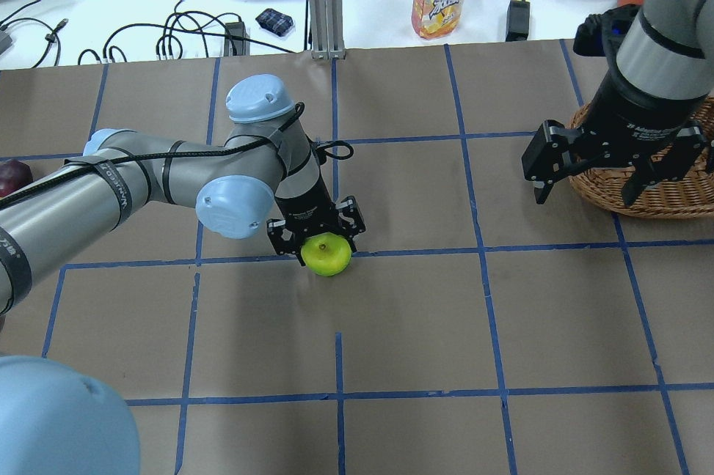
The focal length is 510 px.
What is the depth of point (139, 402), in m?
0.80
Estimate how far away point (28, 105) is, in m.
1.06
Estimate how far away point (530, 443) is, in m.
0.74
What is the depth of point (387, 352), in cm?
80.7
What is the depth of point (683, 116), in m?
0.40
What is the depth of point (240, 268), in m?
0.88
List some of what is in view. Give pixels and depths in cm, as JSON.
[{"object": "aluminium frame post", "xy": [326, 27], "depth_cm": 99.5}]
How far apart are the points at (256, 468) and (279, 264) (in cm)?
32.5
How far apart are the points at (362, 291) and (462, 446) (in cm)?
28.1
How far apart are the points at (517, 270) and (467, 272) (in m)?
0.08
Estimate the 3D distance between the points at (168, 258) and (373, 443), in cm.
46.6
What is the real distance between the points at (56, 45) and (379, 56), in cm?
78.7
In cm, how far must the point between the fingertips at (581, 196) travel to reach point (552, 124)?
12.0
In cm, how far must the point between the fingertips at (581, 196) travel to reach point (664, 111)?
16.3
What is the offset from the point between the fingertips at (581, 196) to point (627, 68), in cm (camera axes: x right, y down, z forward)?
-4.7, -7.6, -16.5
